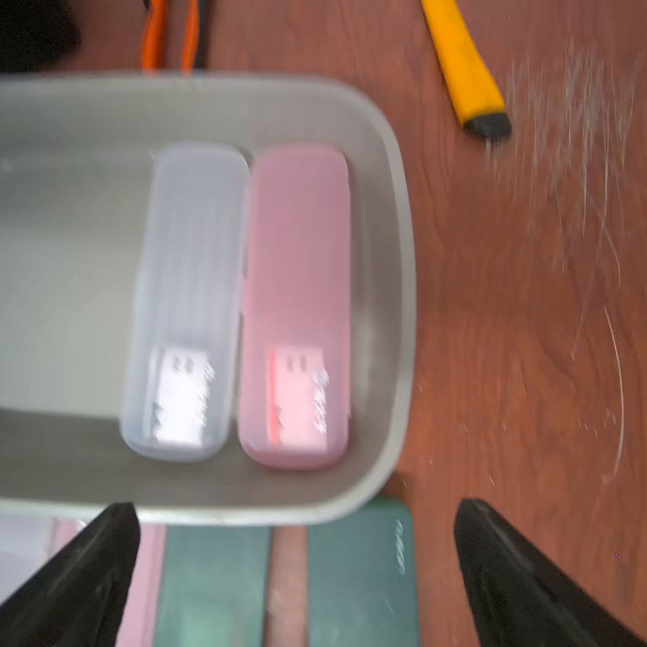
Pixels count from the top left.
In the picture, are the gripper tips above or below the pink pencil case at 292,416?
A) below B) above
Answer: A
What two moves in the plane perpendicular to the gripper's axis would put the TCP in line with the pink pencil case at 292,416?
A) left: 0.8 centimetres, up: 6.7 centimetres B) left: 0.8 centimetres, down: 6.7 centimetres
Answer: B
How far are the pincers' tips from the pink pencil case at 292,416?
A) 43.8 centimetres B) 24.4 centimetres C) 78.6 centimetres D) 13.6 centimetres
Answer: D
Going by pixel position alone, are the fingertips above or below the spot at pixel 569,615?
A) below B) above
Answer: B
